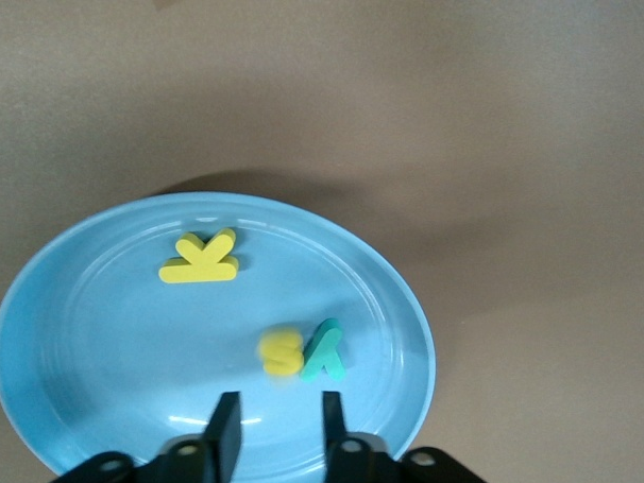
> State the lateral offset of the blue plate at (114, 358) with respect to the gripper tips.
left by 0.085m
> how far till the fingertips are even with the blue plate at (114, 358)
0.038m
